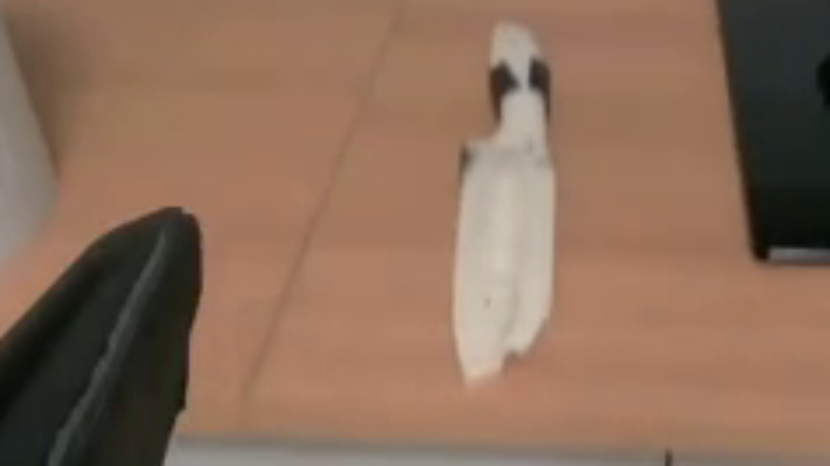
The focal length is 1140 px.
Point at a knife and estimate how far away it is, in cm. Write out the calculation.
Position in the image: (506, 211)
Opposite edges: (460, 200), (555, 203)
Size in the image = √((555 − 460)² + (203 − 200)²) = 95 px
Actual size ≈ 4.3 cm
Depth = focal length × actual size / size in the image = 1140 × 4.3 / 95 = 51.6 cm
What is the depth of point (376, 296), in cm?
48.2
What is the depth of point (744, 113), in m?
0.601
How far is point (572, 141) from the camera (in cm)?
58.1
